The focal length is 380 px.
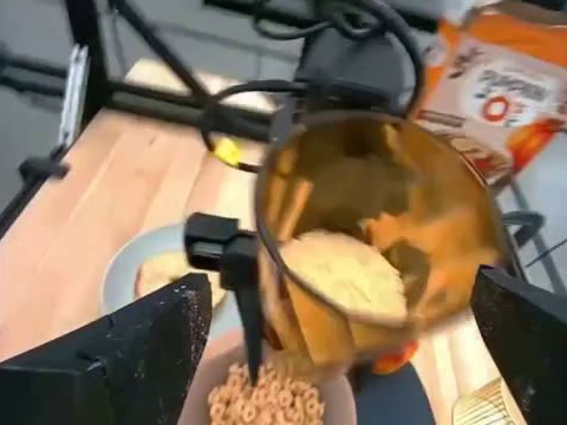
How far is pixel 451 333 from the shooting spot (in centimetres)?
51.0

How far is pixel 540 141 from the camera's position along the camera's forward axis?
21.05 inches

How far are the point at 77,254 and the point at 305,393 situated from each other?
32.9 cm

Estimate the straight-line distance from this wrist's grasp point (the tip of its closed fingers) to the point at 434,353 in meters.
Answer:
0.451

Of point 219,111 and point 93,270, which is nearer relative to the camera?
point 93,270

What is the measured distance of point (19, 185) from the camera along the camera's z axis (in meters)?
0.560

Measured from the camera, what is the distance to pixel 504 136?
0.541 meters

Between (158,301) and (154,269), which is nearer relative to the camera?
(158,301)

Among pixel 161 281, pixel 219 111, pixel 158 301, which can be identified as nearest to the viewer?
pixel 158 301

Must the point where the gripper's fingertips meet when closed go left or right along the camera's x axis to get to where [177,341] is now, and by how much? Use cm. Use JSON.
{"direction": "left", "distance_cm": 4.2}

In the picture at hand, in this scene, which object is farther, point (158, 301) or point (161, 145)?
point (161, 145)

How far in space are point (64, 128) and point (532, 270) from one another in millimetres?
1981

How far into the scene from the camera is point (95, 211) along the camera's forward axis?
544 millimetres

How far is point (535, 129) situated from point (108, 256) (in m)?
0.613

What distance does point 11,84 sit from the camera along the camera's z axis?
0.678 m

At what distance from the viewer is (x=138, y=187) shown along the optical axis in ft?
1.929

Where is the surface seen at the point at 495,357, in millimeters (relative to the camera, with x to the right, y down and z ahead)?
(55, 38, 95)

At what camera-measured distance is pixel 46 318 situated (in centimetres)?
44.1

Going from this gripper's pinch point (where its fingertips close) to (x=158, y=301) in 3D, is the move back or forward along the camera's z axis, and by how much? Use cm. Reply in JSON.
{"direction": "back", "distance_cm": 2.4}

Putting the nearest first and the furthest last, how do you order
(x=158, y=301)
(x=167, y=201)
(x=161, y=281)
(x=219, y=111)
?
(x=158, y=301)
(x=161, y=281)
(x=167, y=201)
(x=219, y=111)

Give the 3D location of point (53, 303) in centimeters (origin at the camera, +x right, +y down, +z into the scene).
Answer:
(-26.1, 10.4, 45.3)

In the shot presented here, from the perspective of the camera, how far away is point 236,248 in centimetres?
24.8

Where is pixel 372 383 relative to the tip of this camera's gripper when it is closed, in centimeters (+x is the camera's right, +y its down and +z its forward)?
(8.8, 18.5, 33.9)

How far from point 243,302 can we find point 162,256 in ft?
0.924

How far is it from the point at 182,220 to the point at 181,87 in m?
0.325

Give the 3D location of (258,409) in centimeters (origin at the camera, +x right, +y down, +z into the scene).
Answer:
(-2.5, 20.2, 39.2)

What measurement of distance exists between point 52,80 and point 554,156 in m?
2.919
